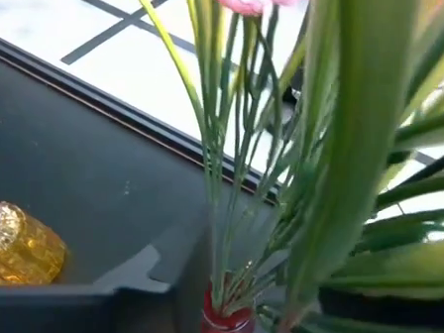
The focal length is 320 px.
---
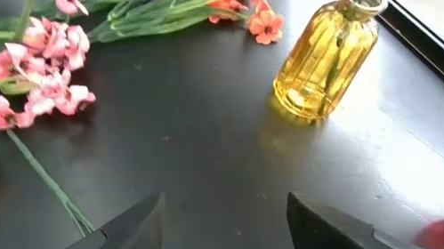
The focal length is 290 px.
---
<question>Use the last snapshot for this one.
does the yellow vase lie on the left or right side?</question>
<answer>right</answer>
